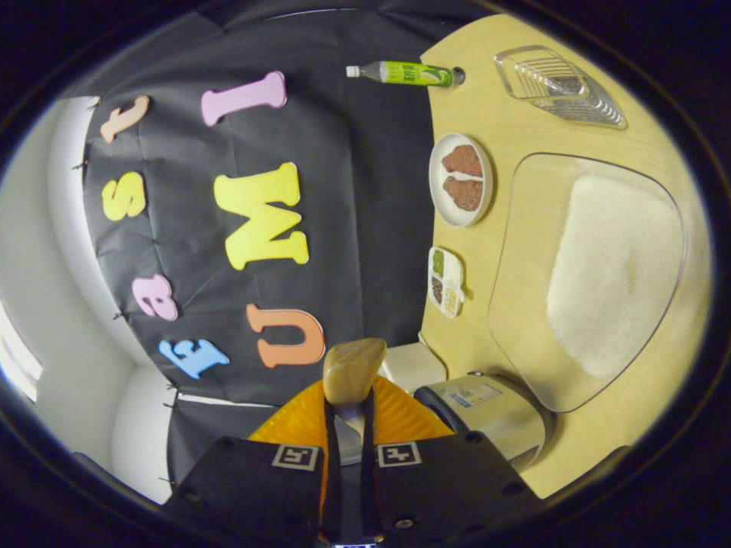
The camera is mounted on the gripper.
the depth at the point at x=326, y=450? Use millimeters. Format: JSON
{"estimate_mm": 64}

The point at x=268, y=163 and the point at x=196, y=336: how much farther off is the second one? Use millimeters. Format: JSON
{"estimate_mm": 150}

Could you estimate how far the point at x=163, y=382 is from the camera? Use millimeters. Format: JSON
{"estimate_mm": 815}

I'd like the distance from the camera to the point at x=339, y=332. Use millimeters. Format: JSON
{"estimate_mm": 844}

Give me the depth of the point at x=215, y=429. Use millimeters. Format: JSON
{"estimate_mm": 889}

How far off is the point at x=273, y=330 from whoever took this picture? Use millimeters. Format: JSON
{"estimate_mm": 816}

